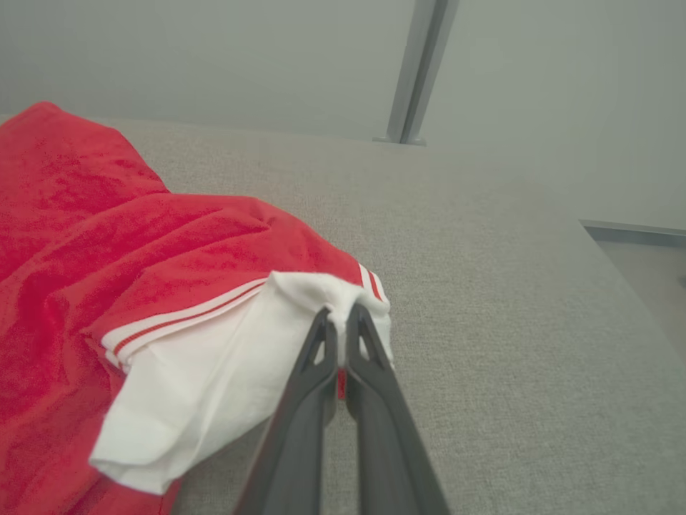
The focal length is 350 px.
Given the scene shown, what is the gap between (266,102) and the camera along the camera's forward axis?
619 mm

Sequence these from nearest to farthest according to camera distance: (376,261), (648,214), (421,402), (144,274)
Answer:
(144,274), (421,402), (376,261), (648,214)

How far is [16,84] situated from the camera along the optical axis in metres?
0.551

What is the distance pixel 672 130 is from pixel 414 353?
0.963 metres

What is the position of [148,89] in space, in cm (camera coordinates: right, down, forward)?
(-32.9, -28.6, 58.0)

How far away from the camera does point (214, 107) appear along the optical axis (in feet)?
2.018

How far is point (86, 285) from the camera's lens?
0.491 ft

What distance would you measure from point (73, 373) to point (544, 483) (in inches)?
8.83

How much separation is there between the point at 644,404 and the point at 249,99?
0.646 metres

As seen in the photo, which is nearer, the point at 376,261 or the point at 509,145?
the point at 376,261

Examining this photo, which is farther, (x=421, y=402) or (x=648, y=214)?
(x=648, y=214)

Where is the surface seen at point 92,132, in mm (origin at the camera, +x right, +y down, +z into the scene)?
(-155, -77, 211)

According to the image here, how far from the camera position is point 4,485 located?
0.113 m

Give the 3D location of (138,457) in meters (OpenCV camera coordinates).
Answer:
(-0.053, 0.052, 0.089)

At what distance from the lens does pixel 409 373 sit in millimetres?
205

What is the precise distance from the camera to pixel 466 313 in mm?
243

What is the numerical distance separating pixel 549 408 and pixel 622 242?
1.338m

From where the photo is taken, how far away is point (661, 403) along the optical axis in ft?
0.724

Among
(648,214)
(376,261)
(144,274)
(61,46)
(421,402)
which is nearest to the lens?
(144,274)

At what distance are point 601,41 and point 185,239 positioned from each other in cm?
78.5

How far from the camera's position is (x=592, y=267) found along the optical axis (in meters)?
0.304

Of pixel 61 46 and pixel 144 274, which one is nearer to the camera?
pixel 144 274

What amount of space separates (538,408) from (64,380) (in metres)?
0.239
